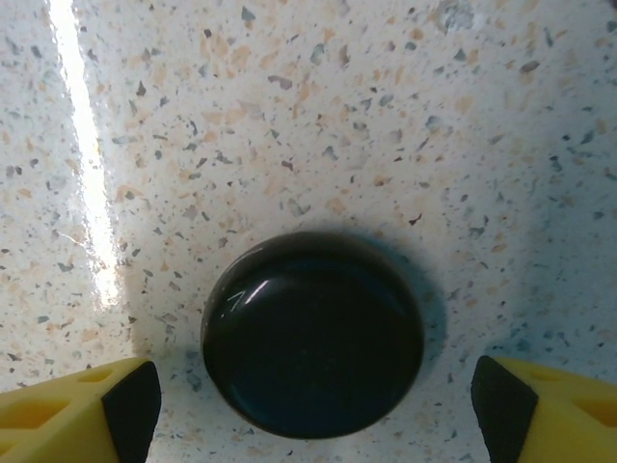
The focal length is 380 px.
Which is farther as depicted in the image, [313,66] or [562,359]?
[562,359]

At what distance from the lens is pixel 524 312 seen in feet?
0.317

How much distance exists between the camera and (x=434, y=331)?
0.098 metres

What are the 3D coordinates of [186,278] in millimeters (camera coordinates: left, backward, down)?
(30, -93, 11)

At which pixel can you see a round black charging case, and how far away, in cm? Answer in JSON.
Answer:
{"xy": [313, 333], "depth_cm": 7.9}

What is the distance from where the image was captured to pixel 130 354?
0.100 meters

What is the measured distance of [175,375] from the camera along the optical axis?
0.102m

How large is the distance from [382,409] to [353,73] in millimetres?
74

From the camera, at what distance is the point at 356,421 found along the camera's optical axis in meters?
0.086

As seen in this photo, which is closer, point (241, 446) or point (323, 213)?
point (323, 213)

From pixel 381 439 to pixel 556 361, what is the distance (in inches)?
2.11

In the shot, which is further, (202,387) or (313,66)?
(202,387)

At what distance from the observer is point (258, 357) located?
0.081 meters

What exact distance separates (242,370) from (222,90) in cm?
6.0

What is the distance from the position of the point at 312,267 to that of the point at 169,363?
0.053m

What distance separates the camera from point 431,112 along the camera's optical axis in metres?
0.080

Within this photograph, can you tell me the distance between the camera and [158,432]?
4.27 inches

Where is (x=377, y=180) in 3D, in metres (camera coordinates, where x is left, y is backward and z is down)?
(-0.015, -0.085, -0.012)
